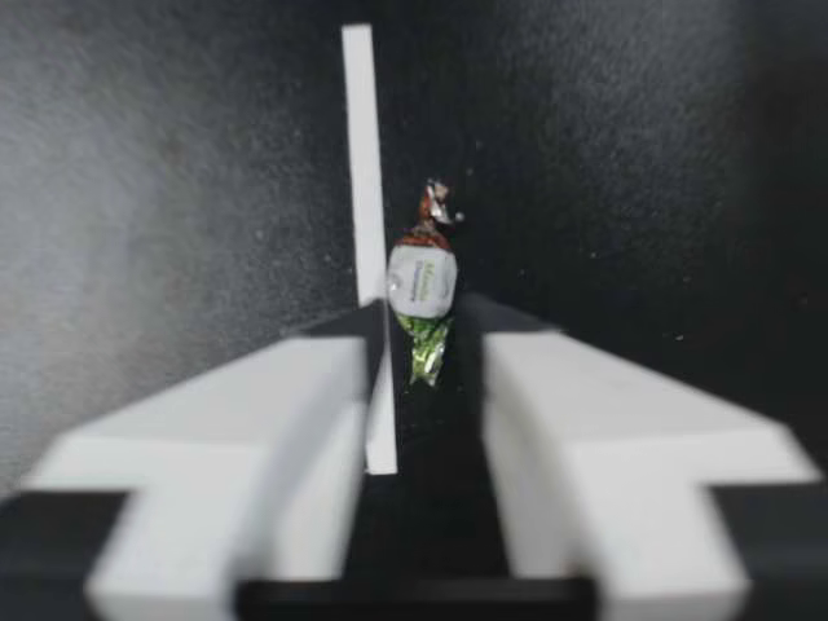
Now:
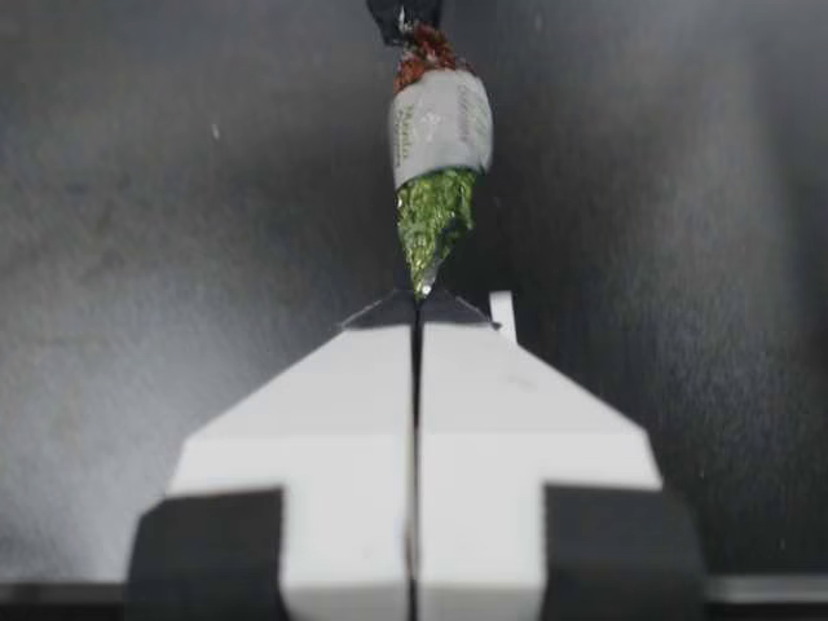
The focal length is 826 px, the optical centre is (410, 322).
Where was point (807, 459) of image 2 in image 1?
[723, 265]
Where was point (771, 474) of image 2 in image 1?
[678, 281]
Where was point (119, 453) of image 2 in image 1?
out of view
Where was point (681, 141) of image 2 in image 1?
out of view
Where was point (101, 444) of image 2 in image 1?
out of view
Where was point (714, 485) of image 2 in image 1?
[609, 295]
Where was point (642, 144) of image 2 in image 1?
out of view
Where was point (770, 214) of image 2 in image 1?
out of view
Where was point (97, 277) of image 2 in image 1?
out of view
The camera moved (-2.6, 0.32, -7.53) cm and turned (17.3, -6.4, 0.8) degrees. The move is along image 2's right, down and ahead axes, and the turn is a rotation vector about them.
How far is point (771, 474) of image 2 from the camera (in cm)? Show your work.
Same point in image 1: (678, 281)
Lens distortion: small
Without the rotation = (678, 281) rotated by (-17.3, 6.4, -0.8) degrees = (796, 534)
Disparity in y = 534 - 474 = 60 px
Pixels from centre = 534 - 322 = 212 px
Depth = (focal length * move down - pixels from centre * move ahead) / disparity = (826 * 0.32 - 212 * (-7.53)) / 60 = (264.32 - (-1596.36)) / 60 = 1860.68 / 60 = 31.0 cm
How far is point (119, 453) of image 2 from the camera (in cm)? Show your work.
Same point in image 1: out of view, so can't triangulate
Estimated depth: about 35.2 cm
